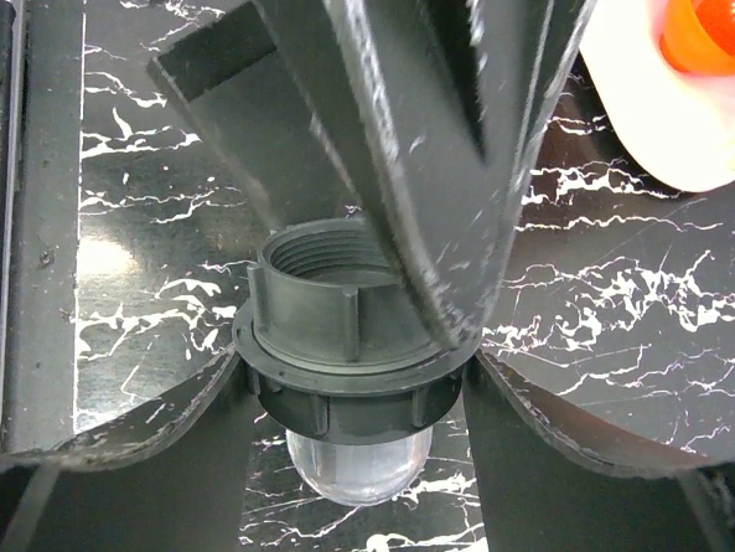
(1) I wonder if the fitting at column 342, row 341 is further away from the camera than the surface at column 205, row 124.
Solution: nope
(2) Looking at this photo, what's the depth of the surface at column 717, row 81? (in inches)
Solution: The camera is separated from the surface at column 717, row 81 by 18.8 in.
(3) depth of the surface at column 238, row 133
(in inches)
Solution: The distance from the camera to the surface at column 238, row 133 is 5.4 in.
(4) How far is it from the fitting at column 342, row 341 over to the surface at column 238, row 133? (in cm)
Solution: The segment joining the fitting at column 342, row 341 and the surface at column 238, row 133 has a length of 6.9 cm.
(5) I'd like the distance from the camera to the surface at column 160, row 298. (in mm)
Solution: The depth of the surface at column 160, row 298 is 309 mm.
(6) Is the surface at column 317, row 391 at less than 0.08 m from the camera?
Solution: nope
